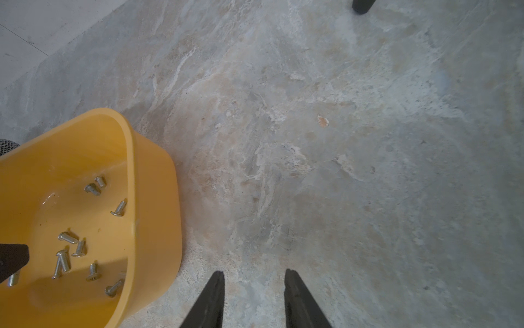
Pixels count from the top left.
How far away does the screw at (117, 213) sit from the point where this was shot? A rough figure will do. Estimated at 20 cm.
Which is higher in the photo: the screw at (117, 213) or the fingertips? In the photo, the screw at (117, 213) appears higher than the fingertips.
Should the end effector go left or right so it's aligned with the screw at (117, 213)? The answer is left.
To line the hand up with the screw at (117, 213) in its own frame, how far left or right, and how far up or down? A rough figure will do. You'd move 15 cm left and 4 cm down.
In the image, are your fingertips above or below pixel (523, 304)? In the image, the fingertips are above pixel (523, 304).
